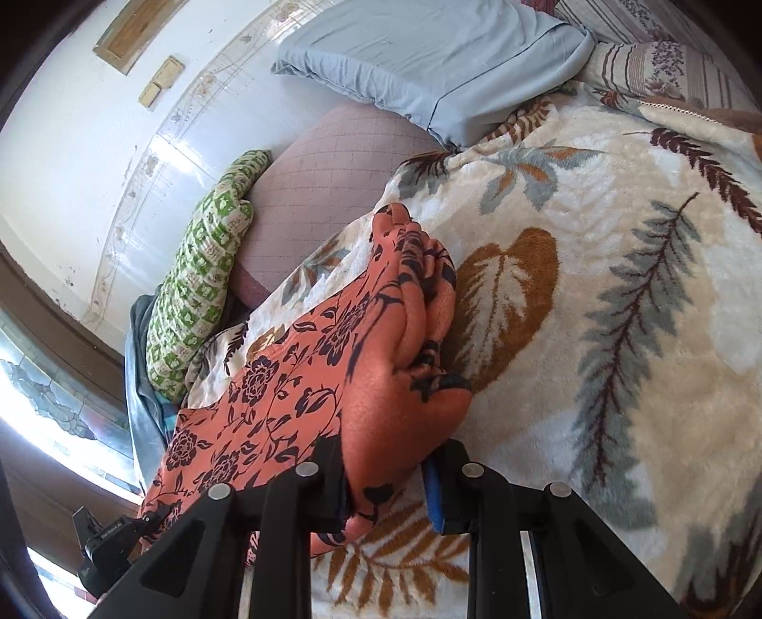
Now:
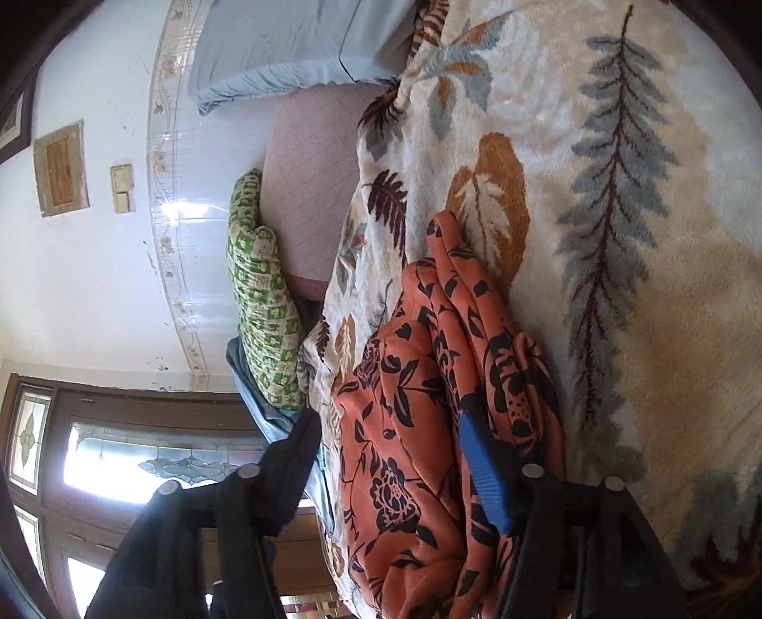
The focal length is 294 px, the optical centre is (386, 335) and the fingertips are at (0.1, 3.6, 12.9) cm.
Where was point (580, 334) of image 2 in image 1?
[593, 408]
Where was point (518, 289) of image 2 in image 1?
[521, 362]
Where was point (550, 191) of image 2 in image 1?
[581, 292]
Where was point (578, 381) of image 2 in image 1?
[586, 447]
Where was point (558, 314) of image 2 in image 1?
[569, 389]
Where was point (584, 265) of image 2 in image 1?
[604, 355]
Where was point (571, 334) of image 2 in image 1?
[583, 408]
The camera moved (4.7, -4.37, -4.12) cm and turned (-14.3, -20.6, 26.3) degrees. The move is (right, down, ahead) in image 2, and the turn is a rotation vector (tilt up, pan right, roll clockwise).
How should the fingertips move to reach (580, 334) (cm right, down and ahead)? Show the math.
Same point in image 1: (593, 408)
Lens distortion: too large to triangulate
Depth by eye: about 11.2 cm
Right of the camera: about 8.7 cm
Down from the camera: about -0.1 cm
From the fingertips = (right, down, depth) - fingertips = (8.7, -0.1, 11.2) - (0.1, 3.6, 12.9) = (8.6, -3.7, -1.7) cm
Between the fingers? no
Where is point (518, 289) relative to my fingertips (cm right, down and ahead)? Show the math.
Same point in image 1: (521, 362)
Lens distortion: small
Without the rotation = (521, 362) rotated by (14.3, 20.6, -26.3) degrees = (666, 172)
Parallax in x = 666 - 518 = 148 px
Pixels from centre = 666 - 386 = 280 px
Depth = (focal length * move right - pixels from centre * move ahead) / parallax = (294 * 4.7 - 280 * (-4.12)) / 148 = (1381.8 - (-1153.6)) / 148 = 2535.4 / 148 = 17.1 cm
Right of the camera: about 8.3 cm
Down from the camera: about -2.9 cm
From the fingertips = (right, down, depth) - fingertips = (8.3, -2.9, 17.1) - (0.1, 3.6, 12.9) = (8.2, -6.5, 4.2) cm
Between the fingers? no
